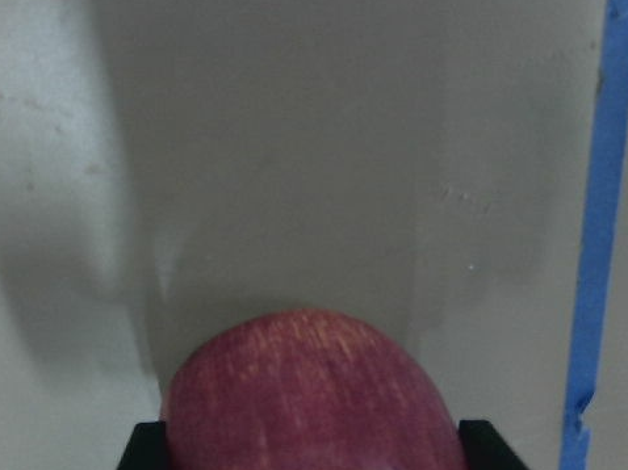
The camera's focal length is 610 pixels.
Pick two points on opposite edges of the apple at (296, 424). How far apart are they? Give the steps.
Actual size ≈ 6.2 cm
Opposite edges: (167, 424), (453, 424)
Size in the image = 453 − 167 = 286 px
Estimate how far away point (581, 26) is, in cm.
15.0
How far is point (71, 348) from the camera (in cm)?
16.1
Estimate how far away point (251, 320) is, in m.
0.154
